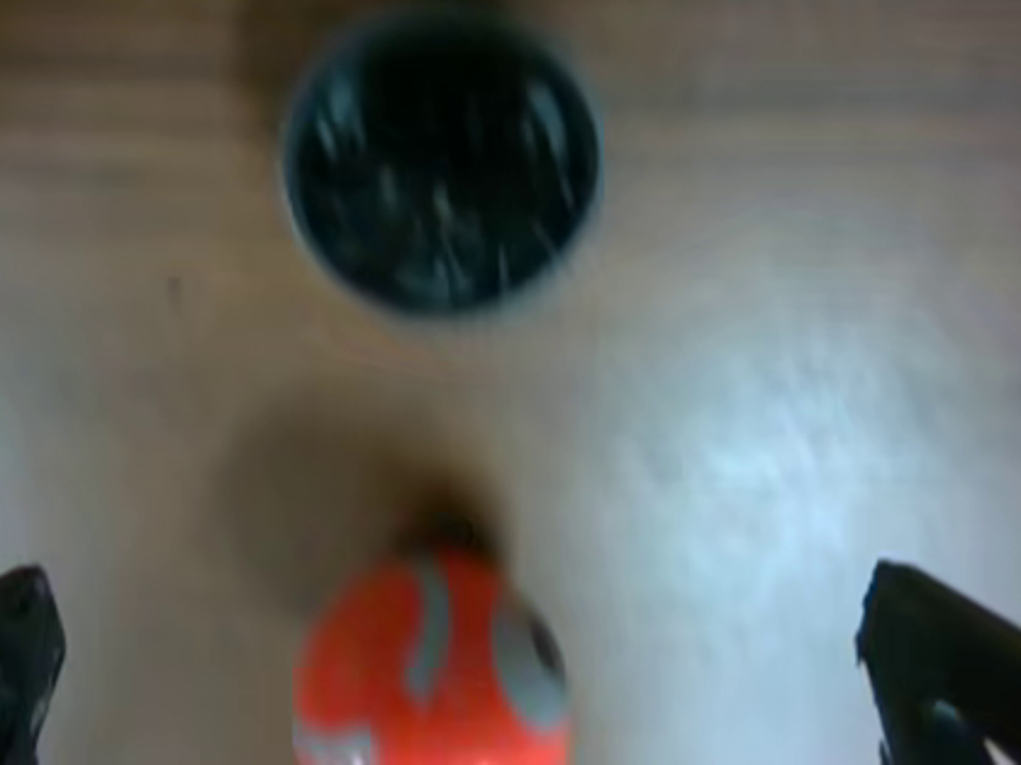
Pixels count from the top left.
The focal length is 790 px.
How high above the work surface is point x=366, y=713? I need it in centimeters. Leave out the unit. 4.7
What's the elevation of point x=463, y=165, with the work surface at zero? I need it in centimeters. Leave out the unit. 2.2
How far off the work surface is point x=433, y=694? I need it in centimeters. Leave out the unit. 4.6
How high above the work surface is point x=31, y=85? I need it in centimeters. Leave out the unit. 0.0
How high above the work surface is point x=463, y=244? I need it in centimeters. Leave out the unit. 2.2
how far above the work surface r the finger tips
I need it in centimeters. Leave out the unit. 7.6
